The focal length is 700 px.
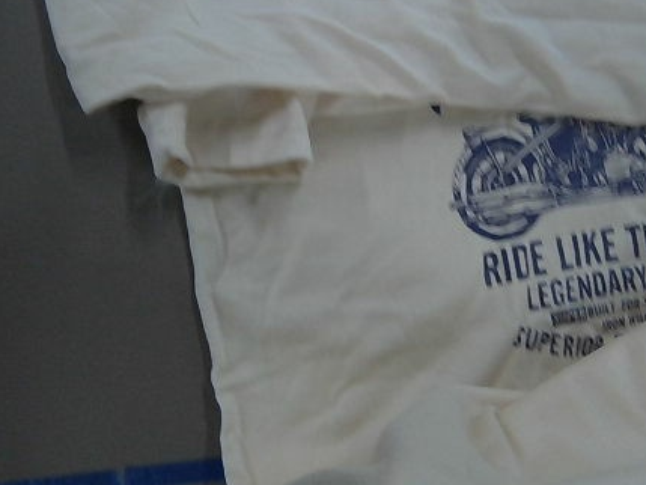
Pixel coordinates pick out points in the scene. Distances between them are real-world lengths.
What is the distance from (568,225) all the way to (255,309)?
159 mm

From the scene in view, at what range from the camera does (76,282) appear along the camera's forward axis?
31.2 centimetres

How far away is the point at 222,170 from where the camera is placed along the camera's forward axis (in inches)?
12.33

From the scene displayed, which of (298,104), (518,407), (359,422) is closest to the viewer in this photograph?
(518,407)

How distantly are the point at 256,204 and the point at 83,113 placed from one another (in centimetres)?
8.5

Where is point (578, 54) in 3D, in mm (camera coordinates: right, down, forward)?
(128, -94, 341)

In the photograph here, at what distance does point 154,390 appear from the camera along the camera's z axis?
0.317 m

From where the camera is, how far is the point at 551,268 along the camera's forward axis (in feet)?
1.118

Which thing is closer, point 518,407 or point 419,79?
point 518,407

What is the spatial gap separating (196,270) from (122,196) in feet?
0.151

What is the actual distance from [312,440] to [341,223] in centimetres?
9.9

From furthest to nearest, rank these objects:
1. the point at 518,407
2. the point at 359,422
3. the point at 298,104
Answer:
the point at 359,422 → the point at 298,104 → the point at 518,407

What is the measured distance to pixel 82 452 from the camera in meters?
0.312

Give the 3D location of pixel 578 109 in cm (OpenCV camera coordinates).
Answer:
(12.8, -6.7, 34.2)

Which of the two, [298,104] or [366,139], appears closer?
[298,104]

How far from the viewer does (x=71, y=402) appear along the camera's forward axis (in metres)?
0.312

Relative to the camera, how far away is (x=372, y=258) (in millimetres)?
331

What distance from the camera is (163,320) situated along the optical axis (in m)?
0.317

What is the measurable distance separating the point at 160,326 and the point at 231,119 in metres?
0.097

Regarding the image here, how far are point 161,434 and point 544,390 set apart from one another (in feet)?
0.542

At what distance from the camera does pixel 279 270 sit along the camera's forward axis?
12.75 inches

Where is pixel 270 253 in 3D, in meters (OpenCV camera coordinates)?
(-0.024, 0.005, 0.323)
